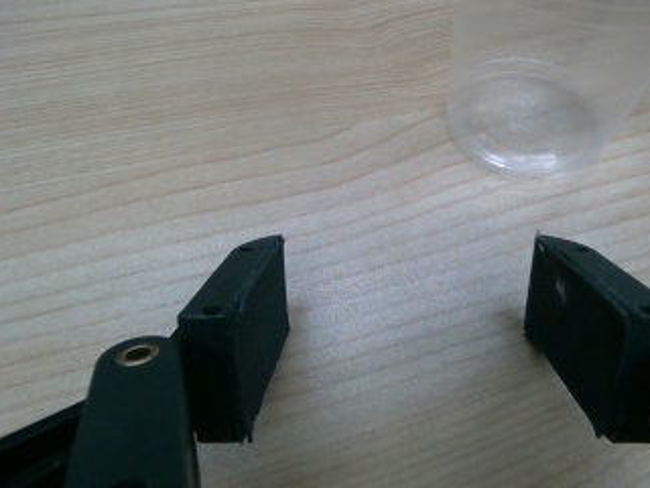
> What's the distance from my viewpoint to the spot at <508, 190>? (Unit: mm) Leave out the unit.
124
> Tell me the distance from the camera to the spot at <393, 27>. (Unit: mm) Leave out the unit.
165
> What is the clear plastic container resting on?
It is resting on a light surface with a wood-grain pattern.
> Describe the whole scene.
A clear plastic cup stands on a pale wood-grain surface near the top right. Two black gripper fingers reach in from the bottom of the view, spread apart with nothing between them.
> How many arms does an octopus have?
An octopus has eight arms.
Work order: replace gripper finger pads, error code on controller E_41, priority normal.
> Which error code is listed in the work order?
E_41
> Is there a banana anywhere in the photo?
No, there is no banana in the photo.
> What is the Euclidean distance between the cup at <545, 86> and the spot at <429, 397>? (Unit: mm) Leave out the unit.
77
